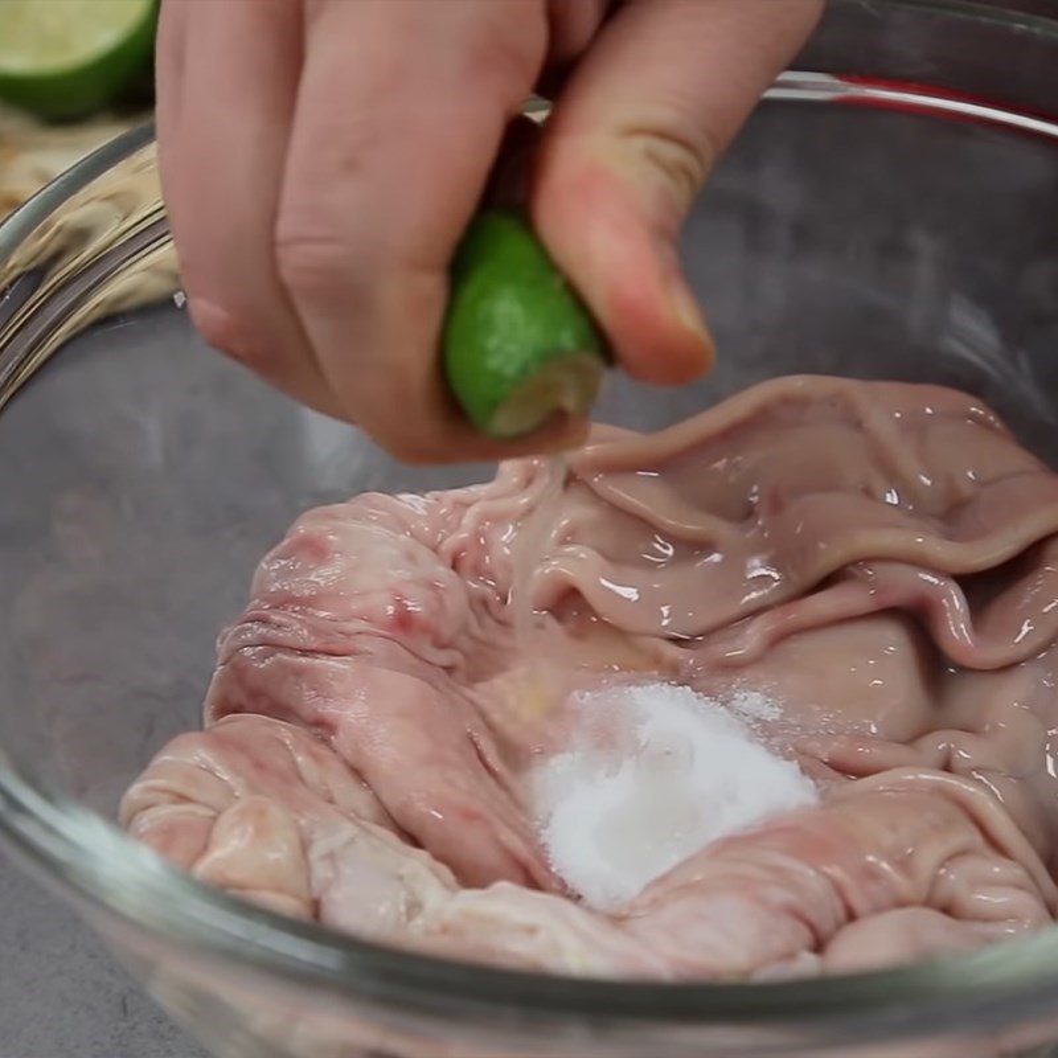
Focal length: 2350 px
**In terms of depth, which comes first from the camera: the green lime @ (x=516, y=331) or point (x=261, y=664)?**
The nearer one is the green lime @ (x=516, y=331).

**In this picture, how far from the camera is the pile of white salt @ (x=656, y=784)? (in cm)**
54.1 cm, roughly.

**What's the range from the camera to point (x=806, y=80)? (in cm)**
About 65.2 cm from the camera.

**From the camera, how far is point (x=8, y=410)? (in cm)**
57.0 cm or so.

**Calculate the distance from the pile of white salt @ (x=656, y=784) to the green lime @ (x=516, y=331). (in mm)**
Around 156 mm, point to point.

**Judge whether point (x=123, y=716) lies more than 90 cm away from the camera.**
No

